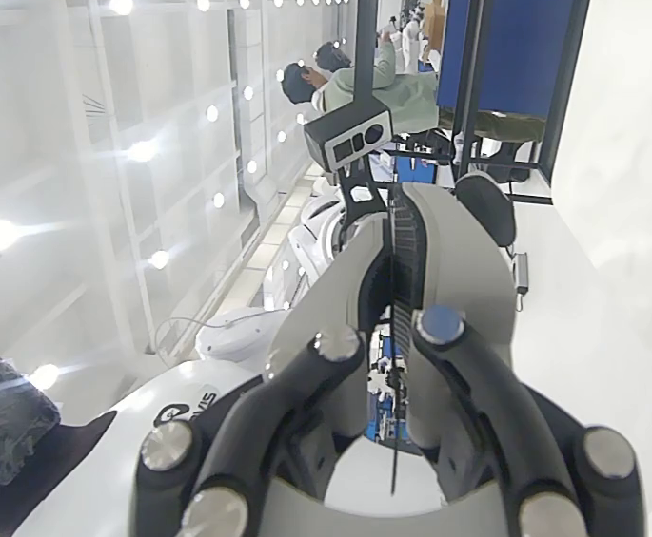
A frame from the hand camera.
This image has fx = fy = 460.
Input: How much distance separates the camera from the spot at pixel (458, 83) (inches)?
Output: 64 inches.
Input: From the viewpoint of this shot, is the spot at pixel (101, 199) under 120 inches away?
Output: No.
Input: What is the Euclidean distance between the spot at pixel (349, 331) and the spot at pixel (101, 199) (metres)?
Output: 4.77 metres.
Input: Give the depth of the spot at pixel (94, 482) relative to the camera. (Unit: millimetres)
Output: 473 millimetres.
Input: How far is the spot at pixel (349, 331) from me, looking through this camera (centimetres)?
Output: 9 centimetres.
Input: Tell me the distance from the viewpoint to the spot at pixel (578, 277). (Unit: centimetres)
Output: 208 centimetres.
